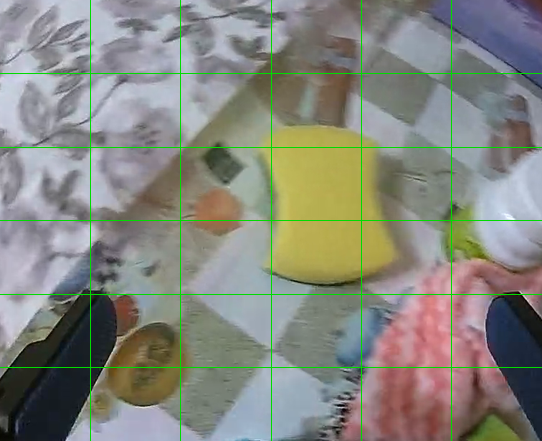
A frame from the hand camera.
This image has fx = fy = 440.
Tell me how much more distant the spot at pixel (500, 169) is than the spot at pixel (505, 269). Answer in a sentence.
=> The spot at pixel (500, 169) is farther from the camera than the spot at pixel (505, 269) by 9.4 cm.
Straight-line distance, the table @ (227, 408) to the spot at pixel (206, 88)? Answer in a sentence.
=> Measured in 3D, the distance from the table @ (227, 408) to the spot at pixel (206, 88) is 22.6 cm.
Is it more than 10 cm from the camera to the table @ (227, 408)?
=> Yes.
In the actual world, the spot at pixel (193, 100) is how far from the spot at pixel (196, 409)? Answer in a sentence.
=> The spot at pixel (196, 409) lies at a distance from the spot at pixel (193, 100) of about 21.5 cm.
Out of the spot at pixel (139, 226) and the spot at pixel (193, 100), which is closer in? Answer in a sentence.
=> Of the spot at pixel (193, 100) and the spot at pixel (139, 226), the one nearer the lens is the spot at pixel (139, 226).
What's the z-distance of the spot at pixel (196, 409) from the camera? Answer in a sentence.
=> Along the camera's viewing axis, the spot at pixel (196, 409) is 23.3 cm out.
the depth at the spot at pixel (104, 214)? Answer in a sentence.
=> As far as I can tell, the spot at pixel (104, 214) is 27.2 cm from the camera.
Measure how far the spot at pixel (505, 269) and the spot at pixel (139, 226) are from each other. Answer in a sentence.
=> A string stretched from the spot at pixel (505, 269) to the spot at pixel (139, 226) would measure 21.7 cm.
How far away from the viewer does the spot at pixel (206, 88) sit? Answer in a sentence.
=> Measured from the camera, the spot at pixel (206, 88) is 32.2 cm away.
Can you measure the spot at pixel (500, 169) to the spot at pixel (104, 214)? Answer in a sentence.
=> The Euclidean distance from the spot at pixel (500, 169) to the spot at pixel (104, 214) measures 30.1 cm.
